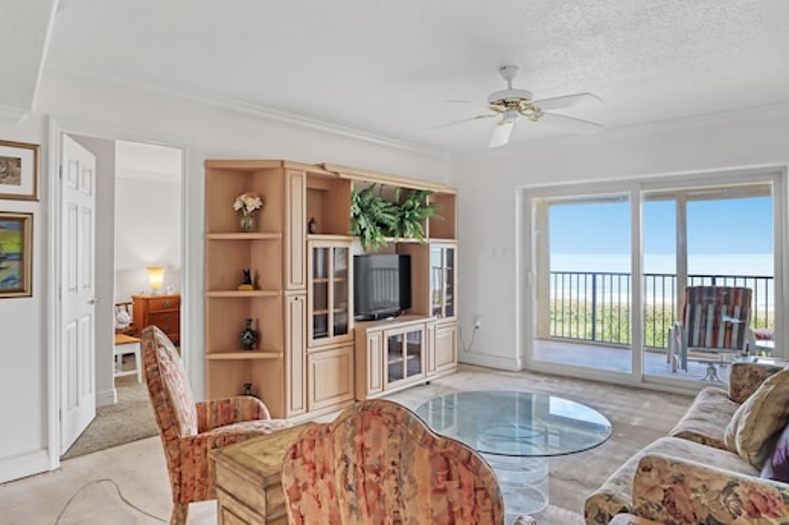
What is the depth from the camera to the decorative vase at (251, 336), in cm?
394.9
